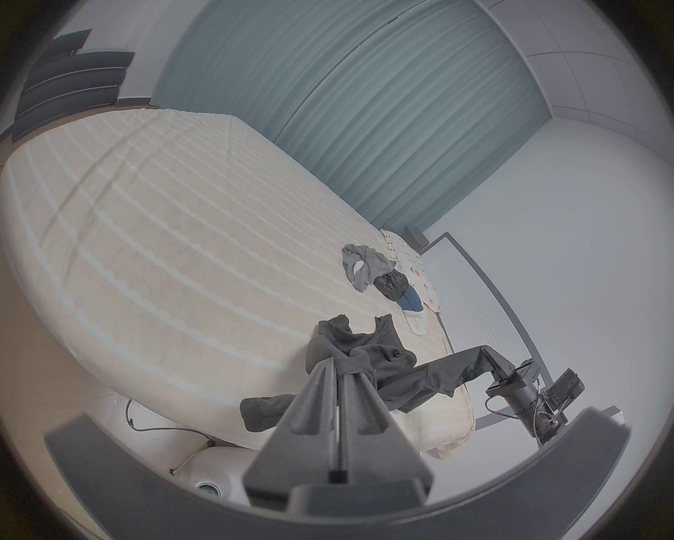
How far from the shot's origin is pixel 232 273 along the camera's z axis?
1.115 ft

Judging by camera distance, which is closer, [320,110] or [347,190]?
[320,110]

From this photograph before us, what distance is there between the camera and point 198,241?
0.32 meters

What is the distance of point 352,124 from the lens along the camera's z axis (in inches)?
50.09

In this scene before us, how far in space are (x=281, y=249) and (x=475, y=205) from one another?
182.5 cm

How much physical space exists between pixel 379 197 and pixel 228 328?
5.609 feet

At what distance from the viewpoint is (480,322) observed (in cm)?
89.7

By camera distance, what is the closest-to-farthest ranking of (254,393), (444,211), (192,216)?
(254,393) → (192,216) → (444,211)

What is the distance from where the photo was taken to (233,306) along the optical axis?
0.30 meters

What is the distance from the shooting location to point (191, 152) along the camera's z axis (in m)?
0.44

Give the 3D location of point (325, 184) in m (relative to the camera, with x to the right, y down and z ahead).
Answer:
(-0.098, -0.796, 1.597)

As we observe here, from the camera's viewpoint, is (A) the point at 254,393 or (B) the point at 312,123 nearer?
(A) the point at 254,393

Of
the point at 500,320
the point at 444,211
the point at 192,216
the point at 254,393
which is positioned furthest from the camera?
the point at 444,211

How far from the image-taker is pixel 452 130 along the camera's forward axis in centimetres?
120.5

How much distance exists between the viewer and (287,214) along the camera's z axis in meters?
0.64

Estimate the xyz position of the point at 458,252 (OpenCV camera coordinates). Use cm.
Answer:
(98.8, -13.8, 129.7)

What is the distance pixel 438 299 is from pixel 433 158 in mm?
1259

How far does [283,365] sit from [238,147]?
36.77 inches

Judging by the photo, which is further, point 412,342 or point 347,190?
point 347,190

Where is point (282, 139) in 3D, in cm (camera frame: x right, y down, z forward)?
(-47.8, -114.0, 135.5)

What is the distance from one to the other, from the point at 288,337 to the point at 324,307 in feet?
0.49

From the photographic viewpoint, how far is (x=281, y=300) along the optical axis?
1.276 ft

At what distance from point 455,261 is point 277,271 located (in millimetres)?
1385
